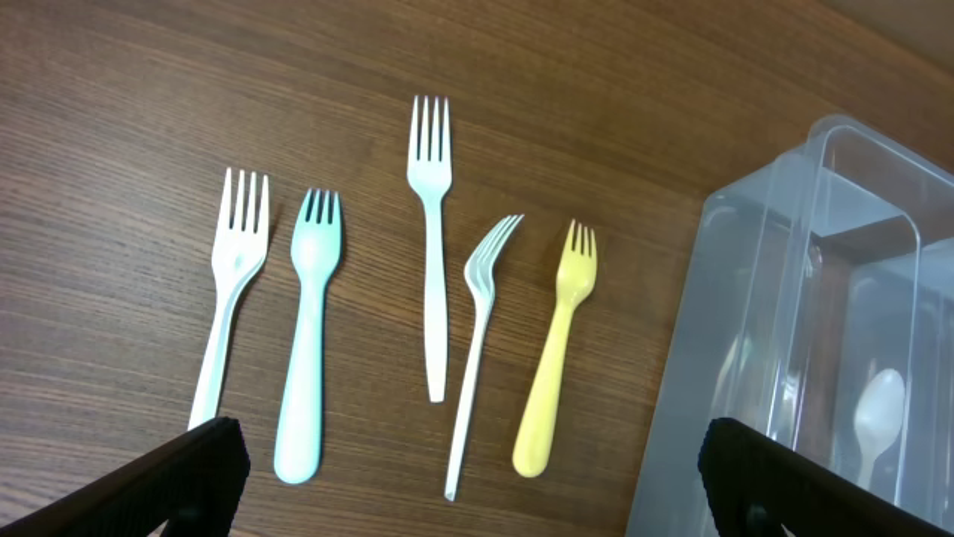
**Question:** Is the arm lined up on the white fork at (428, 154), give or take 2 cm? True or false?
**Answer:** false

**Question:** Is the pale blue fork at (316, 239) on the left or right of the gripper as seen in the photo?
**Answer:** left

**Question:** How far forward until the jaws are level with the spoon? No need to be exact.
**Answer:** 20 cm

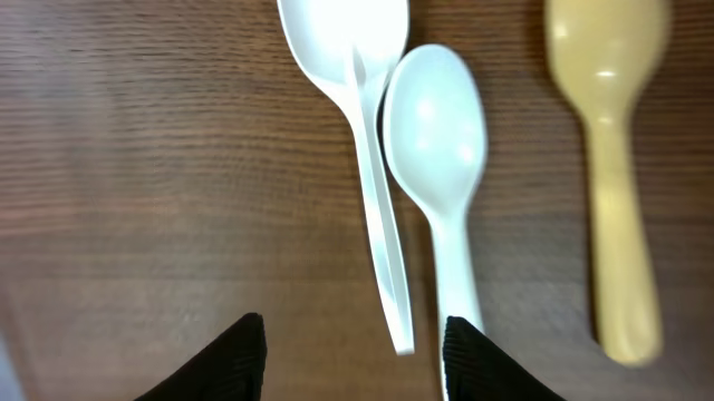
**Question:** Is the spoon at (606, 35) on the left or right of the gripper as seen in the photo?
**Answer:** right

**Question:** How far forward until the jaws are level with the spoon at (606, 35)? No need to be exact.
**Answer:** 5 cm

